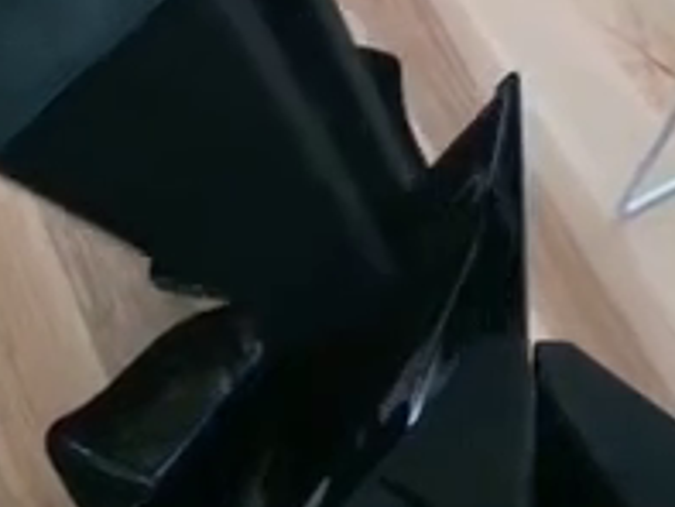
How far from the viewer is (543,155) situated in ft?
1.26

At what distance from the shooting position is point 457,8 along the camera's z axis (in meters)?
0.41

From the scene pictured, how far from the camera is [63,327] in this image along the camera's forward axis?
1.093 ft

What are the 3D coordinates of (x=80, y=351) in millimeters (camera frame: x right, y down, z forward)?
(-74, 28, 330)

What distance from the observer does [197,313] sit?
332 mm

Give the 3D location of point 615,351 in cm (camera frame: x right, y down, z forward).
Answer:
(8.8, 3.1, 34.8)

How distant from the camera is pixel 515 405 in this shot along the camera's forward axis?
0.09 metres

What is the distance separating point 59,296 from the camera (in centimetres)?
33.8

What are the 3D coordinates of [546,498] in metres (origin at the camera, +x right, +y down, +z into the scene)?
(0.017, 0.019, 0.087)

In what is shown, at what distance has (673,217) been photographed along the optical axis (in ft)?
1.23

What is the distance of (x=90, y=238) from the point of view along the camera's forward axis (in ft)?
1.15

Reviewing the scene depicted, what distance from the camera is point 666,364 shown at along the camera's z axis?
1.139 feet
